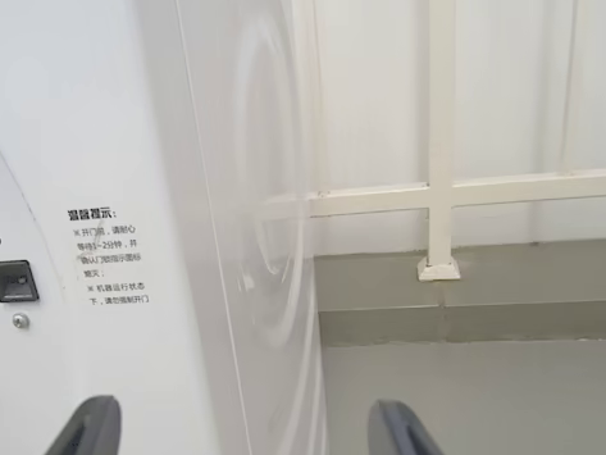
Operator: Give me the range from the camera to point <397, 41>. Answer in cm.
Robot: 107.4 cm.
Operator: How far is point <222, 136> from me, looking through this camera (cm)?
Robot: 33.3 cm.
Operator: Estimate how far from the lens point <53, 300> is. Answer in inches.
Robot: 11.8 in.
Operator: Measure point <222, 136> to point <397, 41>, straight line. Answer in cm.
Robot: 80.2 cm.
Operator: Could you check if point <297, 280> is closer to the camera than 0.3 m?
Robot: No.
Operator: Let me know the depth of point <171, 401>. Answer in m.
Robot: 0.293 m.
